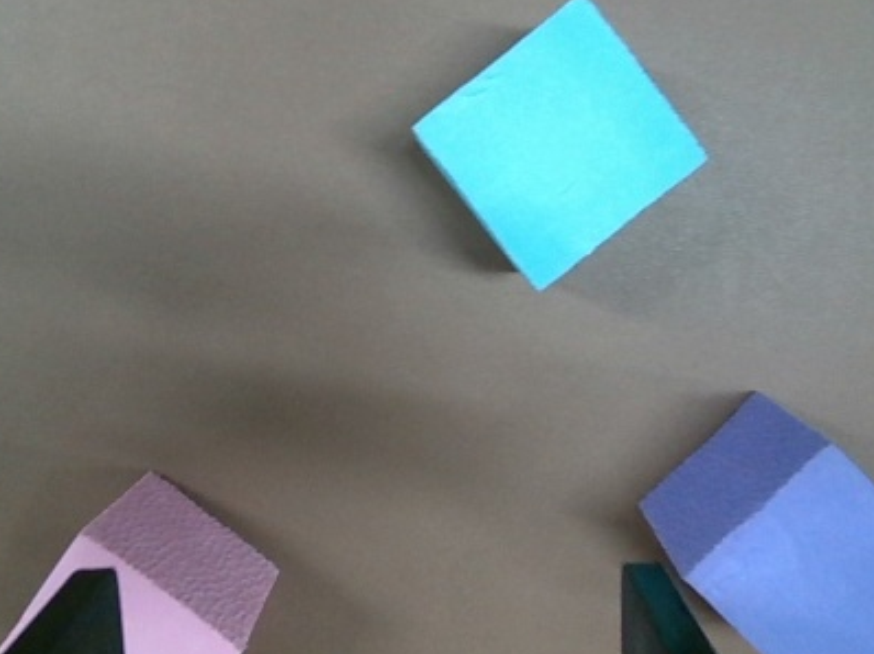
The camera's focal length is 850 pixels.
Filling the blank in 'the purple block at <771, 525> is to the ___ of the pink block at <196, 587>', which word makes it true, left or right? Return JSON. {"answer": "right"}
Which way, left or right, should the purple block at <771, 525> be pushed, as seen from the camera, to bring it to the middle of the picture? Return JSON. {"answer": "left"}
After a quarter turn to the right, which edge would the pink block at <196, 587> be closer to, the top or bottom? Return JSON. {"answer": "top"}
